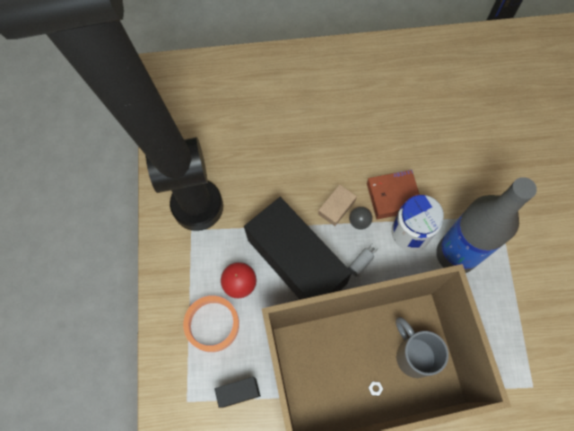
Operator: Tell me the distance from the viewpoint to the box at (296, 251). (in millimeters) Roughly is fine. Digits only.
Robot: 864
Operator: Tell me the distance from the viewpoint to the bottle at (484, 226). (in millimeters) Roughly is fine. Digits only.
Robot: 745
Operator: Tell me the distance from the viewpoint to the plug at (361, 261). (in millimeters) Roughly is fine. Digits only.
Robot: 914
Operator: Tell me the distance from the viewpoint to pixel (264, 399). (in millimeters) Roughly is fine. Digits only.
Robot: 868
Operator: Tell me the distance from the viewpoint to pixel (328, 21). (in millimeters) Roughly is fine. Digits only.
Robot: 2252
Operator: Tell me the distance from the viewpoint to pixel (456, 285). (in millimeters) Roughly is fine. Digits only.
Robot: 786
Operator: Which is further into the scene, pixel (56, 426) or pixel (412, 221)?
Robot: pixel (56, 426)
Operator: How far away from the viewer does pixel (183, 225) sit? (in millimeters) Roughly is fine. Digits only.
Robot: 954
